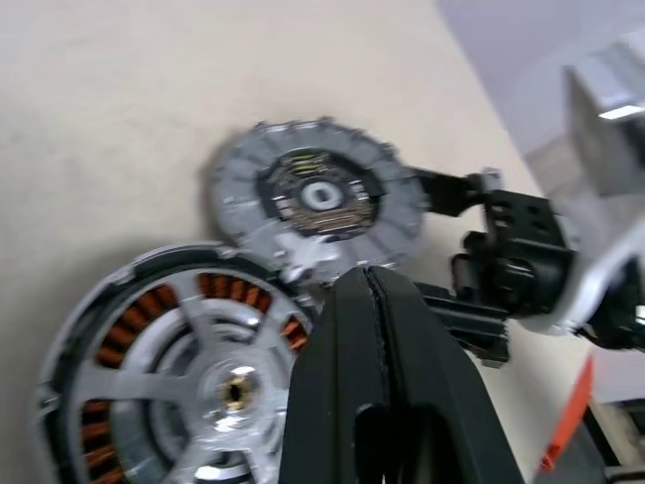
How far does the camera sit from the spoked rotor at (x=190, y=372)? Give it in mm. Digits only.
124

Who's closer to the camera, the surface at (x=44, y=453) or the surface at (x=241, y=362)?
surface at (x=44, y=453)

How far away from the viewer does the surface at (x=285, y=191) sit? Give it in mm. Digits only.
188

Out of the surface at (x=278, y=159) and the surface at (x=174, y=354), which is closer in?
surface at (x=174, y=354)

Estimate depth: the surface at (x=555, y=243). Give it in mm. Digits only.
156

Estimate depth: the surface at (x=619, y=216). Give it in mm. Digits only.
150

Taking depth into account, what's the distance between the spoked rotor at (x=190, y=372) and the surface at (x=619, y=216)? Give it in mm. Digits only.
165

